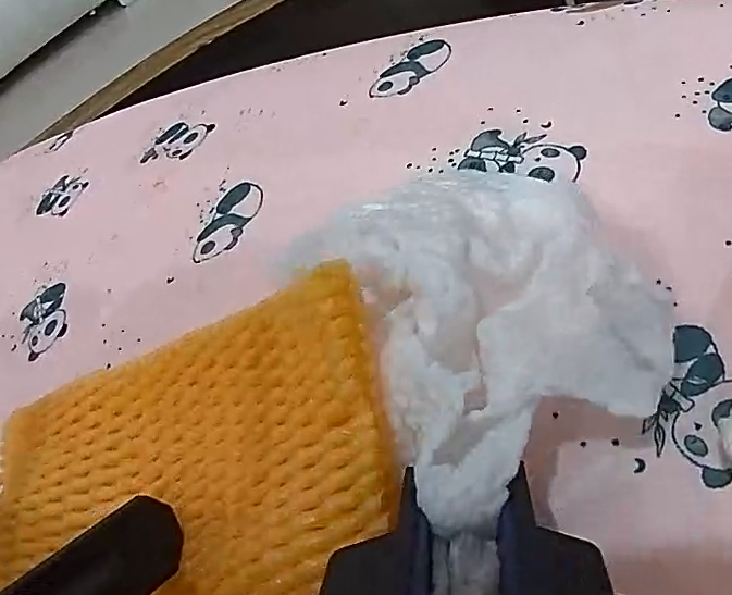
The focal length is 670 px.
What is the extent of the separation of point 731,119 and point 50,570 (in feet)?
0.61

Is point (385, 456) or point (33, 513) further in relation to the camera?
point (33, 513)

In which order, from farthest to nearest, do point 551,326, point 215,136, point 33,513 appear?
point 215,136, point 33,513, point 551,326

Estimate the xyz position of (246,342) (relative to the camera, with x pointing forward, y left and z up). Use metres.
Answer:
(0.148, 0.027, -0.010)

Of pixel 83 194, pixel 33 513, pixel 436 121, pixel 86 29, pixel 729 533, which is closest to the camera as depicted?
pixel 729 533

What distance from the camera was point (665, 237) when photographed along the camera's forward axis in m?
0.14

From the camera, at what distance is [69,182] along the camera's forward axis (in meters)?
0.30

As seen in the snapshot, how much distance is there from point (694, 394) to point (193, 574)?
4.20 inches

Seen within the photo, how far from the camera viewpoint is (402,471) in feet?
0.38

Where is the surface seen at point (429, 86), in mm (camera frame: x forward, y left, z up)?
(213, -19, 69)

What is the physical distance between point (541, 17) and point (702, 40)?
0.06 meters

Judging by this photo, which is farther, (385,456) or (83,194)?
(83,194)

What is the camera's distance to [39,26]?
1.618ft

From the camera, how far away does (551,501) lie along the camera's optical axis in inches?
4.62

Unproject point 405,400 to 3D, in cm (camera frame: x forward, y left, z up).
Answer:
(12.0, -0.7, -1.8)

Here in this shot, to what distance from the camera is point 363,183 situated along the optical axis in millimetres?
196

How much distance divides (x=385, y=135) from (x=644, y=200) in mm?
87

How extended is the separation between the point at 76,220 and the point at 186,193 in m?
0.07

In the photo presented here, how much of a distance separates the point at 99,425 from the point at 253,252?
0.07 meters

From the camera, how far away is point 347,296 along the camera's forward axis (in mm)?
139

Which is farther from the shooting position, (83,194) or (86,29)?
(86,29)

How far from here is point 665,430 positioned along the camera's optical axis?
4.54 inches

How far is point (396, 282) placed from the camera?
14.2 cm
